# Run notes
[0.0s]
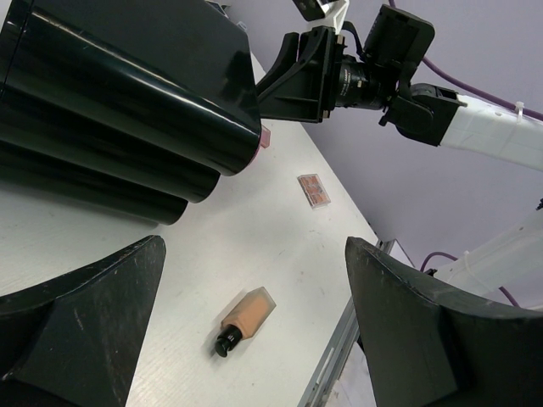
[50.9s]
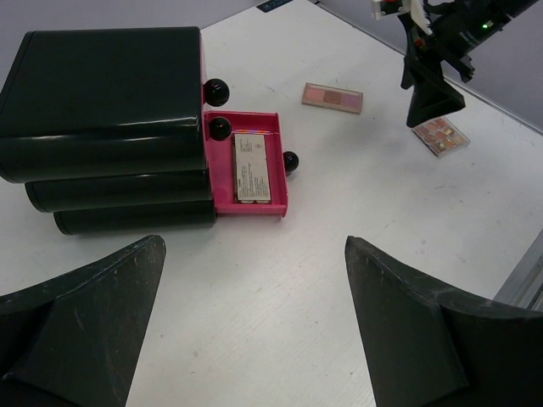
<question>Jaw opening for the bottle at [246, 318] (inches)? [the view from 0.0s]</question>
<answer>Best guess: 1.6 inches.</answer>
